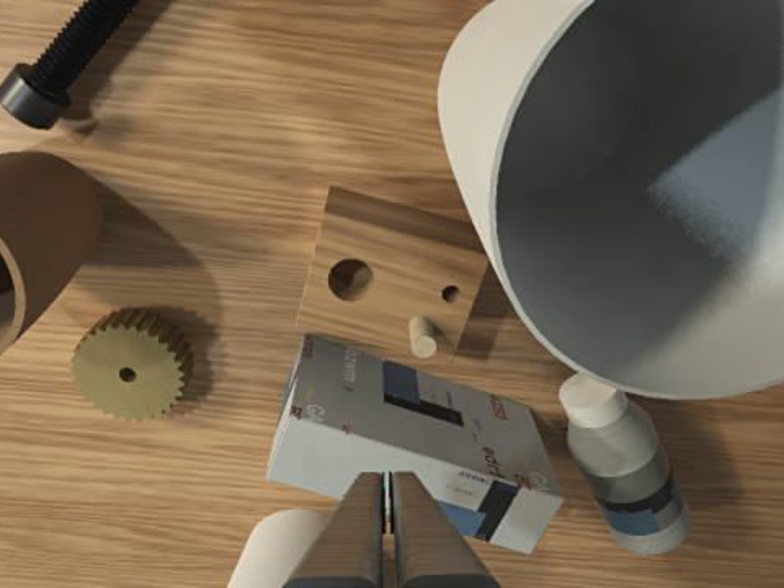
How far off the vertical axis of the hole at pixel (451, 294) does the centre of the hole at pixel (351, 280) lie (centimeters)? 4 cm
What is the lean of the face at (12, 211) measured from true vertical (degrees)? 2°
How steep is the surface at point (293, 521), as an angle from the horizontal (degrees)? 81°
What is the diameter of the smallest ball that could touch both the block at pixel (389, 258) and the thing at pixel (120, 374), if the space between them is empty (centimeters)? 7 cm
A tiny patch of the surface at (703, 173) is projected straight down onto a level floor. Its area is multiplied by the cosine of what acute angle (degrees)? 87°
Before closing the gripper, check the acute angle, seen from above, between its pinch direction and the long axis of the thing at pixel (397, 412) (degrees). 22°
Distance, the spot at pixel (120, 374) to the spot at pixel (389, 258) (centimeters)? 15 cm
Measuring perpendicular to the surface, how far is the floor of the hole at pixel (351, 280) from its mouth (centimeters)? 2 cm
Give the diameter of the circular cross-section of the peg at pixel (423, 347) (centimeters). 1 cm
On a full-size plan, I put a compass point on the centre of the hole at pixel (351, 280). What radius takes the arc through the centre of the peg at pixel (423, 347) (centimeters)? 4 cm
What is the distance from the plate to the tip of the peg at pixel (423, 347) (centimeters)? 2 cm
